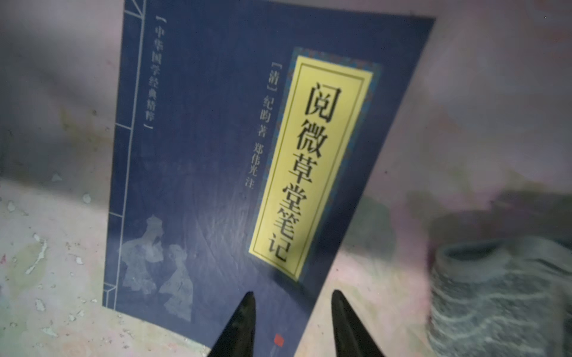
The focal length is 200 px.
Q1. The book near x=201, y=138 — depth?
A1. I'd estimate 0.111 m.

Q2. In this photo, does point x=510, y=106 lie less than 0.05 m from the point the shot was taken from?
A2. No

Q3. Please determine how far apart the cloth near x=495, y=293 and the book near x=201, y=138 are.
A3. That's roughly 0.182 m.

